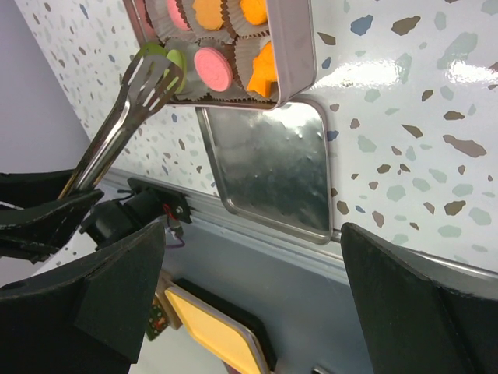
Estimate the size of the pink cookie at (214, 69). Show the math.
True size ≈ 4.4 cm
Endpoints: (201, 48), (226, 89)
Size in pixels = sqrt((226 - 201)^2 + (89 - 48)^2) = 48 px
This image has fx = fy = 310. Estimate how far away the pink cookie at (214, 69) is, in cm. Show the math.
Distance = focal length * true size / size in pixels = 310 * 4.4 / 48 = 28.4 cm
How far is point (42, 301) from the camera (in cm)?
6.4
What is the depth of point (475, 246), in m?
0.275
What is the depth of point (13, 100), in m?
0.660
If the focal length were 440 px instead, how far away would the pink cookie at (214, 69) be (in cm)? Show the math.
Distance = focal length * true size / size in pixels = 440 * 4.4 / 48 = 40.3 cm
